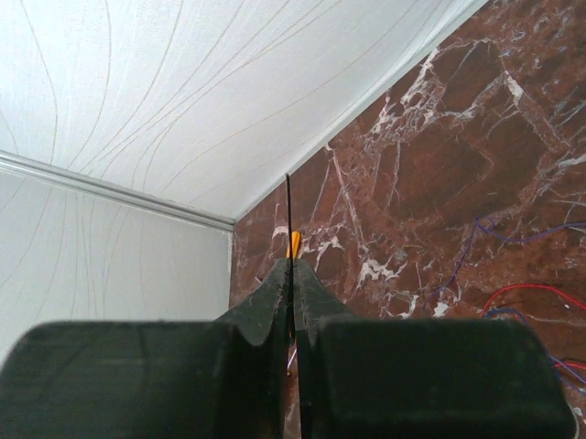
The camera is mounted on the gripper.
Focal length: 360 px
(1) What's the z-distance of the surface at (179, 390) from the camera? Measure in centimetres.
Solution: 3.0
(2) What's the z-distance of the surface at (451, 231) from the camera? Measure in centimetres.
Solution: 42.7
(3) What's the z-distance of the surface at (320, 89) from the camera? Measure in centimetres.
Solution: 62.9
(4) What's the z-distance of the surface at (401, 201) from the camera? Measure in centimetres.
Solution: 50.7
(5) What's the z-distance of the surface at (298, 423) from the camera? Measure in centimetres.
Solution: 7.2
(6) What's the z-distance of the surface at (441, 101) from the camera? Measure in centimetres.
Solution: 49.2
